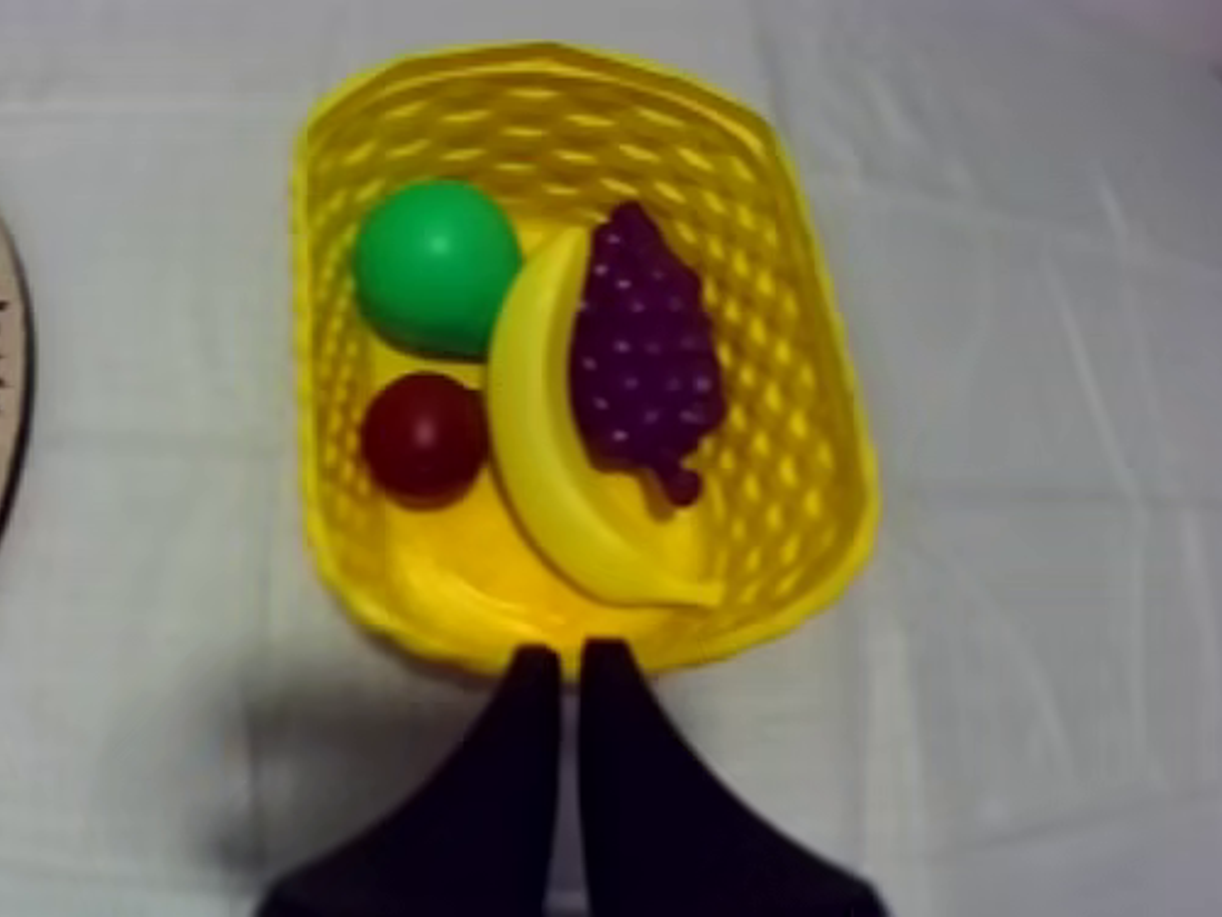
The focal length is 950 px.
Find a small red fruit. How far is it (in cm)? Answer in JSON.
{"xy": [428, 435], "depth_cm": 32.3}
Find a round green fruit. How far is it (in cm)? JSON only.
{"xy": [440, 267], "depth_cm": 33.2}
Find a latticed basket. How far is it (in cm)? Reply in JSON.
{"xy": [837, 488], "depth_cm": 31.2}
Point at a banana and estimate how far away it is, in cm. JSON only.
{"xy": [554, 464], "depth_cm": 33.6}
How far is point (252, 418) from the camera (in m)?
0.352
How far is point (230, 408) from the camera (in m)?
0.352
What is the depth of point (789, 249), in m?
0.331
